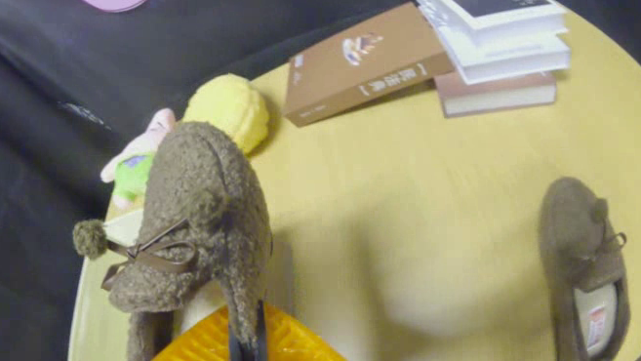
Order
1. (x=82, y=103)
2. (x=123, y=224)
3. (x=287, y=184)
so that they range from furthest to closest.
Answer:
(x=82, y=103) → (x=287, y=184) → (x=123, y=224)

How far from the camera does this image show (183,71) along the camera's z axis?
80.4cm

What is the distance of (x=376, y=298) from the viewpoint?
34.0cm

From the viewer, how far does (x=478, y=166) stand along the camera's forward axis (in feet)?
1.185

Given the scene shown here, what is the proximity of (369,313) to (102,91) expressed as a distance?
3.222ft

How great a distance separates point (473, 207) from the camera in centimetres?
34.3

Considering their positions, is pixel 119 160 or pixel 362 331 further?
pixel 119 160

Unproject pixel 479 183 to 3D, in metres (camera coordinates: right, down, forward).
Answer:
(0.193, 0.004, 0.351)

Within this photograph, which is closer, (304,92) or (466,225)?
(466,225)

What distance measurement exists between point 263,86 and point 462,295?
21.81 inches

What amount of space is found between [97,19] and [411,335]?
1004mm

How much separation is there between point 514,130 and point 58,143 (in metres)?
1.064

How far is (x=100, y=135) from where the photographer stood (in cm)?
85.9

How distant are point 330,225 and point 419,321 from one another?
7.12 inches

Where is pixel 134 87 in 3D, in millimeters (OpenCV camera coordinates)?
(-545, -331, 807)

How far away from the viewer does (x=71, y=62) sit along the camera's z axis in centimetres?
67.2

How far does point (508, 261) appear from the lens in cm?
29.4

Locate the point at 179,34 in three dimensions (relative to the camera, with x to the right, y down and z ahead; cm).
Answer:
(-34.9, -44.6, 69.8)

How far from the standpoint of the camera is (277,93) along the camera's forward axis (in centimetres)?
59.5

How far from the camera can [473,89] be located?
0.372m

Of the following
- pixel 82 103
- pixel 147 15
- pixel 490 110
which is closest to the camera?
pixel 490 110

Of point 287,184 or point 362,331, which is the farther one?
point 287,184

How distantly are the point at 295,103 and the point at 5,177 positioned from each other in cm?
74.4
